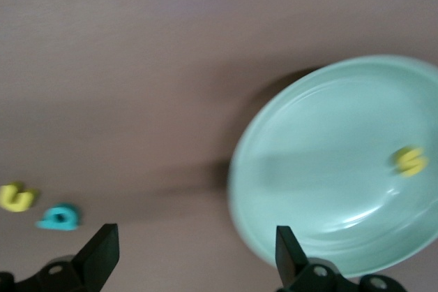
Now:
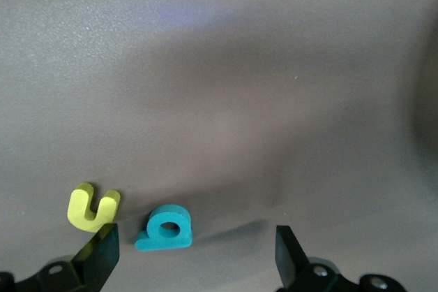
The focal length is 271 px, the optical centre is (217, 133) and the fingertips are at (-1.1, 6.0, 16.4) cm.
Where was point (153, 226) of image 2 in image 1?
[49, 214]
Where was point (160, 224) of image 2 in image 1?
[54, 214]
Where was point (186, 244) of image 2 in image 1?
[67, 228]
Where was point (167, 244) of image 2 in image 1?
[55, 226]
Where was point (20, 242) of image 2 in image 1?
out of view
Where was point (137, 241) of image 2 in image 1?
[37, 221]
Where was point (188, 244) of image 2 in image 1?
[69, 228]
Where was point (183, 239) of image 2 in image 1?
[65, 225]
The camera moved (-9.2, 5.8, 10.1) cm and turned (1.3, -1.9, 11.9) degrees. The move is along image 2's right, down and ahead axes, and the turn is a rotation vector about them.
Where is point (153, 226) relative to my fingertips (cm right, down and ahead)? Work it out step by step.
In image 1: (49, 214)
Lens distortion: small
With the camera's turn undone = (49, 214) rotated by (-1.3, 1.9, -11.9) degrees = (80, 251)
Parallax in x = 80 - 153 = -73 px
Pixels from centre = 80 - 217 = -137 px
Depth = (focal length · move right - pixels from centre · move ahead) / parallax = (271 · (-9.2) - (-137) · 10.1) / (-73) = (-2493.2 - (-1383.7)) / (-73) = -1109.5 / (-73) = 15.2 cm
Right of the camera = (x - centre x) · depth / focal length = (153 - 217) · 15.2 / 271 = -3.6 cm
Down from the camera = (y - centre y) · depth / focal length = (226 - 133) · 15.2 / 271 = 5.2 cm
Offset = (right, down, depth) - fingertips = (-3.6, 5.2, 15.2) - (-1.1, 6.0, 16.4) = (-2.5, -0.8, -1.2) cm
Is that point where the fingertips would close? maybe
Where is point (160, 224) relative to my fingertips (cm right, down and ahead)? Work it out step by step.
In image 1: (54, 214)
Lens distortion: small
With the camera's turn undone = (54, 214) rotated by (-1.3, 1.9, -11.9) degrees = (85, 250)
Parallax in x = 85 - 160 = -75 px
Pixels from centre = 85 - 217 = -132 px
Depth = (focal length · move right - pixels from centre · move ahead) / parallax = (271 · (-9.2) - (-132) · 10.1) / (-75) = (-2493.2 - (-1333.2)) / (-75) = -1160 / (-75) = 15.5 cm
Right of the camera = (x - centre x) · depth / focal length = (160 - 217) · 15.5 / 271 = -3.3 cm
Down from the camera = (y - centre y) · depth / focal length = (224 - 133) · 15.5 / 271 = 5.2 cm
Offset = (right, down, depth) - fingertips = (-3.3, 5.2, 15.5) - (-1.1, 6.0, 16.4) = (-2.2, -0.8, -0.9) cm
Is that point where the fingertips would close? maybe
